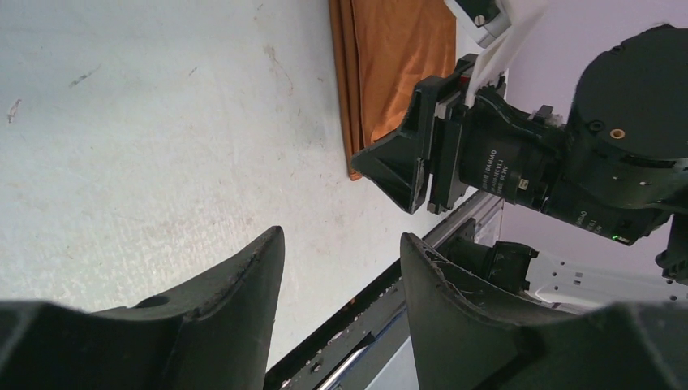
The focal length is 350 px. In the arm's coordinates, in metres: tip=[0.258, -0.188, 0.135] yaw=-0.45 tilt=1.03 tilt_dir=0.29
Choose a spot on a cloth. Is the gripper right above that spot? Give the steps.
Cloth: at (393, 34)
Spot straight below the gripper: (191, 192)
Gap right in the picture ~ 0.230 m
Gap up in the picture ~ 0.124 m
Picture right, in the arm's axes = (cos(yaw), sin(yaw)) = (cos(-0.45), sin(-0.45)) = (0.900, -0.435)
Picture up, in the arm's axes = (-sin(yaw), cos(yaw)) = (0.435, 0.900)
Move = gap right * picture right + gap up * picture up = 0.230 * (0.900, -0.435) + 0.124 * (0.435, 0.900) = (0.261, 0.012) m
Target = tip + move = (0.258, -0.188) + (0.261, 0.012) = (0.519, -0.176) m
Distance to move = sqrt(0.261**2 + 0.012**2) = 0.261 m
Lined up (within 0.02 m)? 0.261 >= 0.02, so no
